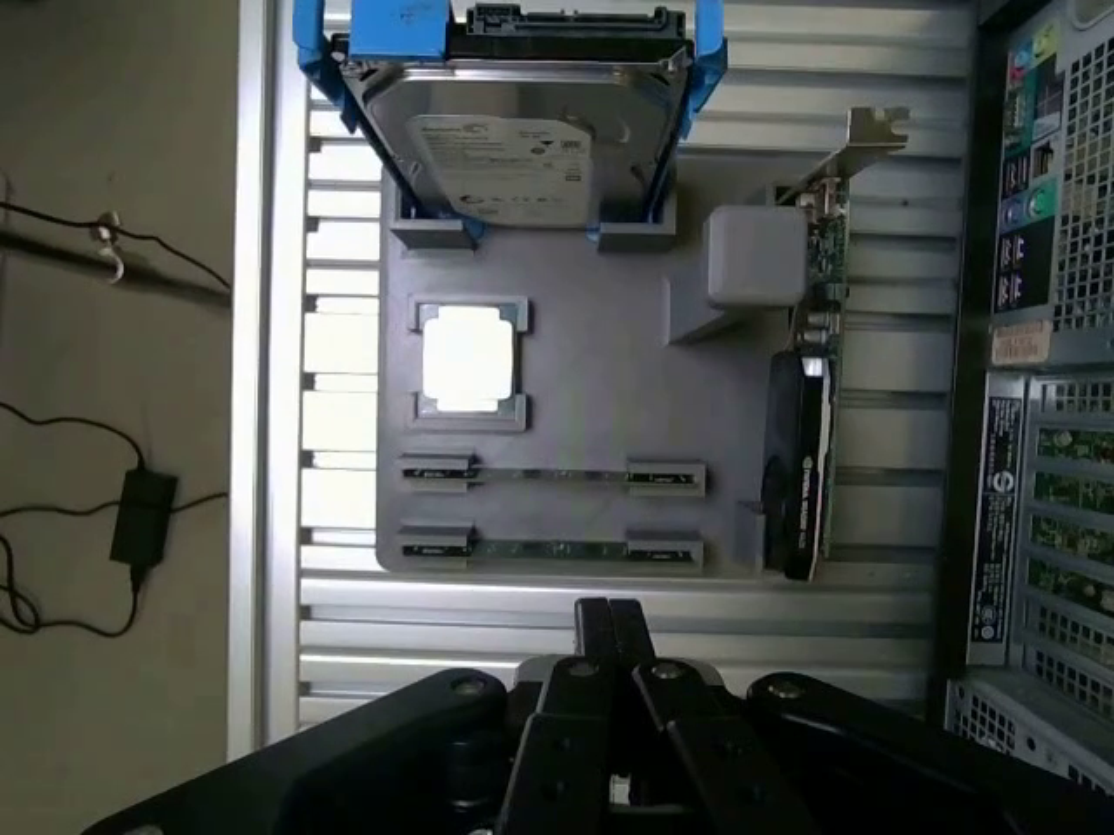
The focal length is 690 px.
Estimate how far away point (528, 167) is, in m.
0.25
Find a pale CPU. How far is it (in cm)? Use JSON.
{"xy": [470, 360], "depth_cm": 32.5}
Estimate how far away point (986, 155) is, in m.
0.32
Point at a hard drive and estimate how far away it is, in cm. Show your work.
Pixel: (514, 124)
Edges: (341, 113), (689, 115)
Size in pixels = √((689 − 341)² + (115 − 113)²) = 348 px
Physical size ≈ 10.9 cm
Distance = focal length × physical size / size in pixels = 690 × 10.9 / 348 = 21.6 cm
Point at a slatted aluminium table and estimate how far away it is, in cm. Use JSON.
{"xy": [331, 611], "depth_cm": 35.7}
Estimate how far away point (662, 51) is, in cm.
18.6
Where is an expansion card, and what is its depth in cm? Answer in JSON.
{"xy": [803, 446], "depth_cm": 26.5}
